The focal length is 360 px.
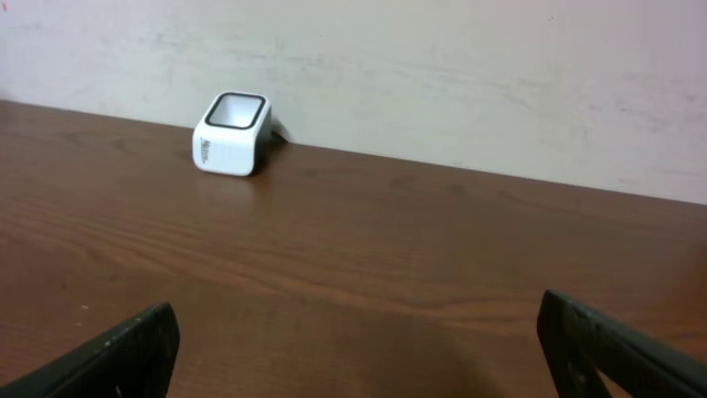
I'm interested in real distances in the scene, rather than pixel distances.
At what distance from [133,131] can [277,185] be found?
0.309m

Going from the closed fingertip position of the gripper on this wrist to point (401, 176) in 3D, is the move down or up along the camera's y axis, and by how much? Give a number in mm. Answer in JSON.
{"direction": "up", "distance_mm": 67}

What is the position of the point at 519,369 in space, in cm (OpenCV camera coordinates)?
(13.0, 13.2, 27.2)

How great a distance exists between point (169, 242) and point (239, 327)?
139 millimetres

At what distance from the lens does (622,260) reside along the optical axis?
16.00 inches

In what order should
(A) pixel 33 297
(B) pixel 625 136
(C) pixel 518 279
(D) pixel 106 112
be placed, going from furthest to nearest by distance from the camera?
(D) pixel 106 112
(B) pixel 625 136
(C) pixel 518 279
(A) pixel 33 297

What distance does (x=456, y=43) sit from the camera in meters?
0.506

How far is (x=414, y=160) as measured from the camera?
597mm

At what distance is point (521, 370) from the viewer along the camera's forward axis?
10.70 inches

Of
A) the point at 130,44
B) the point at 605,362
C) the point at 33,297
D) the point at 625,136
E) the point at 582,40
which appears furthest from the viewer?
the point at 130,44

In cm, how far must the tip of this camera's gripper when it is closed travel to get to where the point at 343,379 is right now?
18.6

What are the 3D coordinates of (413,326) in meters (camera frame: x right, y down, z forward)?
(0.053, 0.109, 0.301)

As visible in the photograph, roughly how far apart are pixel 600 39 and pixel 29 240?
71.7cm

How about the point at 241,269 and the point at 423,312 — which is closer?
the point at 423,312

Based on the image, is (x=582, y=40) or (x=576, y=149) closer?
(x=582, y=40)

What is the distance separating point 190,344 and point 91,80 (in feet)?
1.917

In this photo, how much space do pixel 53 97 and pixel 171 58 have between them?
0.268m

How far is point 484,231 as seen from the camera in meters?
0.434

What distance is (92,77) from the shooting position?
623 millimetres

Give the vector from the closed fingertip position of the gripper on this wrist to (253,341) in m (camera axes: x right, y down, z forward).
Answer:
(-0.075, 0.076, 0.181)

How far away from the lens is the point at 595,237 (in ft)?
1.455

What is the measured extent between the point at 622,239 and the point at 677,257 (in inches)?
2.21

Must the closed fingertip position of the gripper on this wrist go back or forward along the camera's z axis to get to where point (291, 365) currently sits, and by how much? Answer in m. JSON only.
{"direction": "forward", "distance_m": 0.166}

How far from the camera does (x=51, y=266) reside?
12.77 inches

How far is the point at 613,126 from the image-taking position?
1.731 ft

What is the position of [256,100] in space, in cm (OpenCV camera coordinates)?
(-13.8, -14.4, 52.9)

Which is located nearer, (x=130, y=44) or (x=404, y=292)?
(x=404, y=292)
